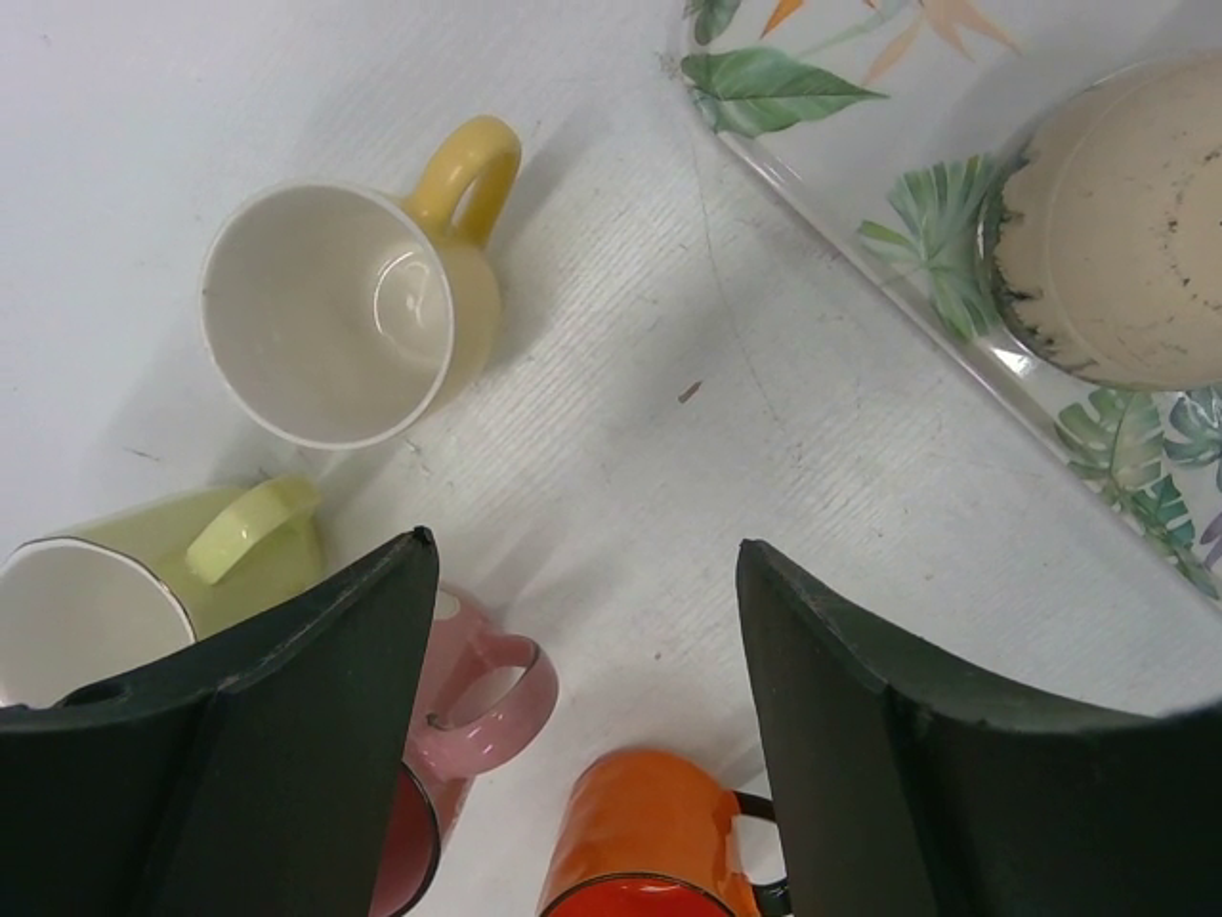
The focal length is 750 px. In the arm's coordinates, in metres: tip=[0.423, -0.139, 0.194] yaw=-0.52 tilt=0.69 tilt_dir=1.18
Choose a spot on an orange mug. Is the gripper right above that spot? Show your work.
Orange mug: pixel (646, 849)
Going straight down, the gripper lands at: (646, 422)
Error right in the image ≈ 0.007 m
Error up in the image ≈ -0.157 m
Image right, in the arm's axes = (cos(yaw), sin(yaw)) = (cos(-0.52), sin(-0.52)) = (0.868, -0.497)
Image up, in the arm's axes = (-sin(yaw), cos(yaw)) = (0.497, 0.868)
Move = error right × image right + error up × image up = 0.007 × (0.868, -0.497) + (-0.157) × (0.497, 0.868) = (-0.072, -0.140) m
New position = tip + move = (0.423, -0.139) + (-0.072, -0.140) = (0.351, -0.279) m
Length of the move = √((-0.072)² + (-0.140)²) = 0.157 m
Lined up (within 0.02 m)? 0.157 ≥ 0.02, so no
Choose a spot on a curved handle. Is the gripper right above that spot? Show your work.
Curved handle: pixel (478, 161)
Going straight down, the gripper lands at: (646, 422)
Error right in the image ≈ -0.044 m
Error up in the image ≈ 0.089 m
Image right, in the arm's axes = (cos(yaw), sin(yaw)) = (cos(-0.52), sin(-0.52)) = (0.868, -0.497)
Image up, in the arm's axes = (-sin(yaw), cos(yaw)) = (0.497, 0.868)
Move = error right × image right + error up × image up = -0.044 × (0.868, -0.497) + 0.089 × (0.497, 0.868) = (0.006, 0.099) m
New position = tip + move = (0.423, -0.139) + (0.006, 0.099) = (0.429, -0.040) m
Length of the move = √(0.006² + 0.099²) = 0.099 m
Lined up (within 0.02 m)? 0.099 ≥ 0.02, so no
